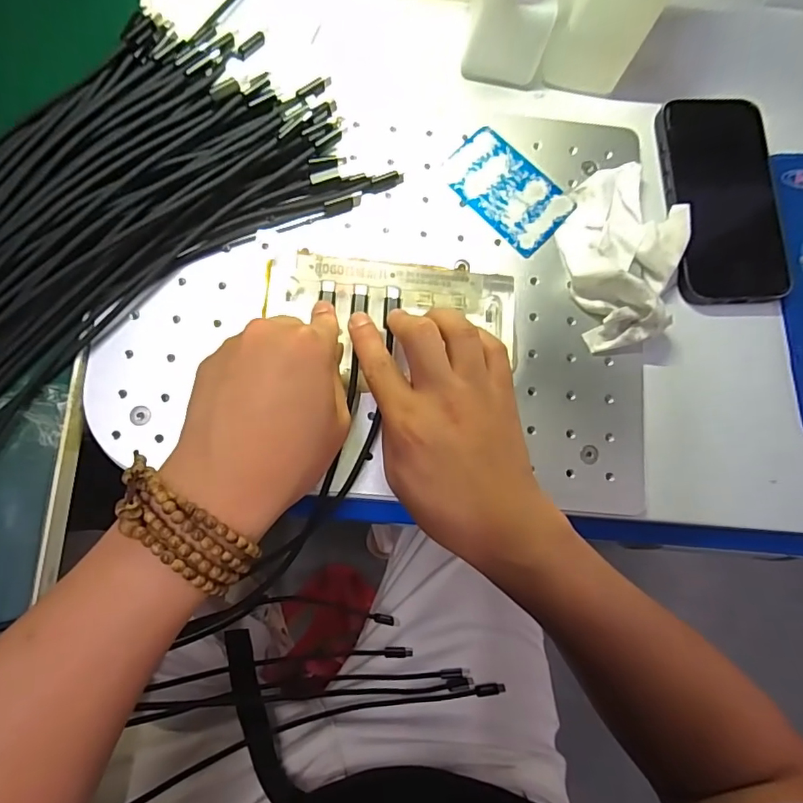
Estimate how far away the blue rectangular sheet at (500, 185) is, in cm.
34.3
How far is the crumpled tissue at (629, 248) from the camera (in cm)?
33.0
